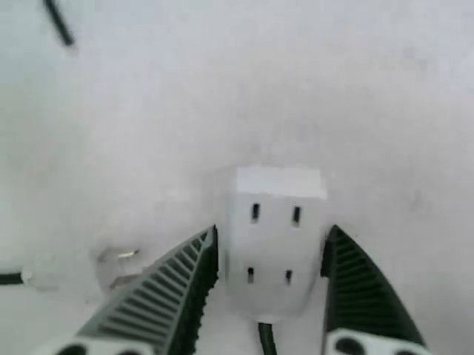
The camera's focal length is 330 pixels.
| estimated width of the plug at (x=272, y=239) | 3.1cm |
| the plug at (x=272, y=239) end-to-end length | 5.3cm |
